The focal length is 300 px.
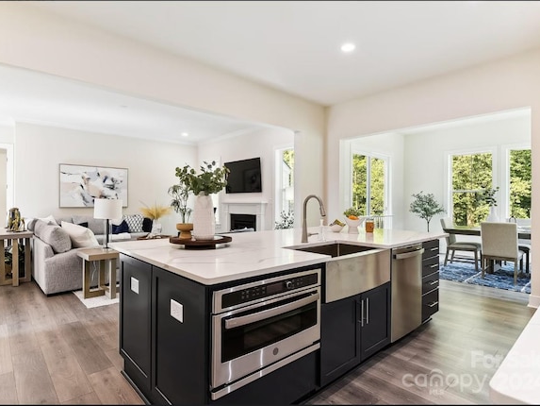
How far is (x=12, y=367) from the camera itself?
1.89m

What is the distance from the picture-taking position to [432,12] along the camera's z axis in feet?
1.95

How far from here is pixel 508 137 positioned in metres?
5.88

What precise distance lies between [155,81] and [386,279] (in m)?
2.57

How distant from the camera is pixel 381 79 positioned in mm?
2383

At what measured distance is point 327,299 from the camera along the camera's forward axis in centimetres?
179

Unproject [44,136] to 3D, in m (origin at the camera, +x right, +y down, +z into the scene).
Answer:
(-4.51, -1.33, 6.04)

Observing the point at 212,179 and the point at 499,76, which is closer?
the point at 212,179

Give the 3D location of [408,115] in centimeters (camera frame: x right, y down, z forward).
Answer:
(181, -114, 400)

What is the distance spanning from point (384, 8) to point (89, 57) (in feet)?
5.54

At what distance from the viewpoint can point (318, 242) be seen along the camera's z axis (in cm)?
242

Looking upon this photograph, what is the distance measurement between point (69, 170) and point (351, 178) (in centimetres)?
570

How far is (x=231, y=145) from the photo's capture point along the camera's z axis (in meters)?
7.32

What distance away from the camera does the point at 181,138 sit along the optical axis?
7.75 meters

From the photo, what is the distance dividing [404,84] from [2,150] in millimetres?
10029

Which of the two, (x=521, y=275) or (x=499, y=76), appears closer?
(x=499, y=76)

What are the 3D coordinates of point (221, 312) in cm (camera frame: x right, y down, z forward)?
(-21, 47, 132)

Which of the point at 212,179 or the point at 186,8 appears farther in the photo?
the point at 212,179

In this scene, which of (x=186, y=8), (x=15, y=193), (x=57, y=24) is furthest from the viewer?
(x=15, y=193)

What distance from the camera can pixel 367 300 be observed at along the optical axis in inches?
82.6

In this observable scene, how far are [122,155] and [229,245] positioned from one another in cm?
604

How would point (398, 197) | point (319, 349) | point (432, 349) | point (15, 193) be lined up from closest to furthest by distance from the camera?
point (319, 349)
point (432, 349)
point (15, 193)
point (398, 197)

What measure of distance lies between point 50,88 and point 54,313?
118 inches
